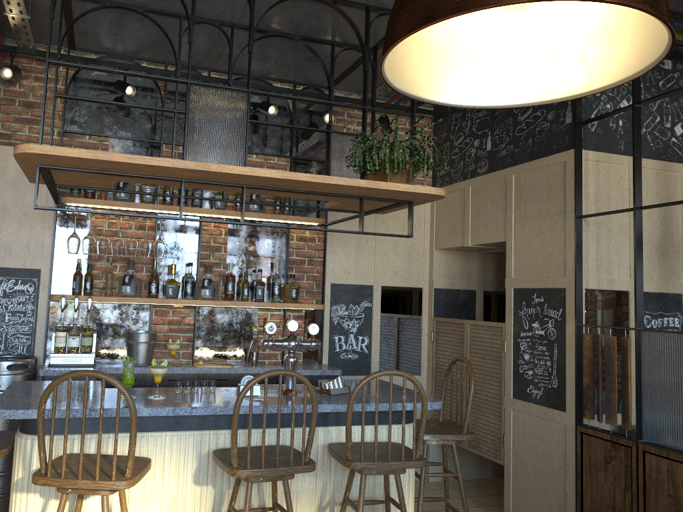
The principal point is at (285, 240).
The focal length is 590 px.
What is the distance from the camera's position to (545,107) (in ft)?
13.1

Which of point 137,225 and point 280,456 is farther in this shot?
point 137,225

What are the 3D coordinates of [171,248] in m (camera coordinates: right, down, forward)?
(-0.89, 0.06, 4.57)

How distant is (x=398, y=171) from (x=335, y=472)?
1.68 m

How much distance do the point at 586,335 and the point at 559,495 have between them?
1026 millimetres

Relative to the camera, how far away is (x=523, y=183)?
13.6 feet

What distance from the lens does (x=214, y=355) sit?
4607 mm

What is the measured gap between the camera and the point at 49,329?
14.0ft

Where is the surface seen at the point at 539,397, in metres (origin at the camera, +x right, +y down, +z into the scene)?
(1.67, 1.03, 3.86)

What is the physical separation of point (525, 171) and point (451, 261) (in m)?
1.32

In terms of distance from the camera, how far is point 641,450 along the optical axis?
10.2 feet

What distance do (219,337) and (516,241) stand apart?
234 cm

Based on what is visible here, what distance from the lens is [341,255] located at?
5.00 m

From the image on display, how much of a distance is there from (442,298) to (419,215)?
0.77 m

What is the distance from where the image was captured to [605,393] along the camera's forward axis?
3.36 metres

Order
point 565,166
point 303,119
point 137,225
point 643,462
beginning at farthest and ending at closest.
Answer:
point 303,119 → point 137,225 → point 565,166 → point 643,462

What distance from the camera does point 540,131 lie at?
4.04m

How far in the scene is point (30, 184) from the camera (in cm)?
429

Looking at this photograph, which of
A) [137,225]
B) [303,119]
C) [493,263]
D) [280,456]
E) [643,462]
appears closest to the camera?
[280,456]

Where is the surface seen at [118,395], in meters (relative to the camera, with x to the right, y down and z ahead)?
(-0.68, 0.63, 2.40)

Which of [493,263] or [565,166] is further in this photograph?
[493,263]

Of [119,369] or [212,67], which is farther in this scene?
[212,67]

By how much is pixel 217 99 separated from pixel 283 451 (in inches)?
75.5
